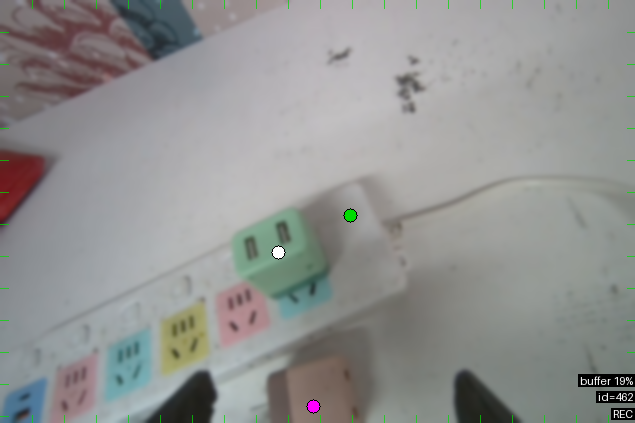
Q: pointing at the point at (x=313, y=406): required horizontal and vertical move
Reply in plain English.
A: For a straight-on approach to the point at (x=313, y=406), shift the end effector 0.9 centimetres to the left and 6.7 centimetres down.
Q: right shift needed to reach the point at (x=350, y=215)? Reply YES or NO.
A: YES
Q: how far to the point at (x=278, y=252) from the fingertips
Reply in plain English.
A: The gap between the jaw tips and the point at (x=278, y=252) is about 6.5 centimetres.
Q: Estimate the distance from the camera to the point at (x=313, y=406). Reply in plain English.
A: Seen from the camera, the point at (x=313, y=406) lies at a depth of 15.7 centimetres.
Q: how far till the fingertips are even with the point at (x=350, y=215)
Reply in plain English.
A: Along where the gripper points, the separation between its tips and the point at (x=350, y=215) is 11.1 centimetres.
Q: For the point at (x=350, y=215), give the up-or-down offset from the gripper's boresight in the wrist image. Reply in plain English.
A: In the end effector frame, the vertical misalignment between the approach axis and the point at (x=350, y=215) is 0.3 centimetres up.
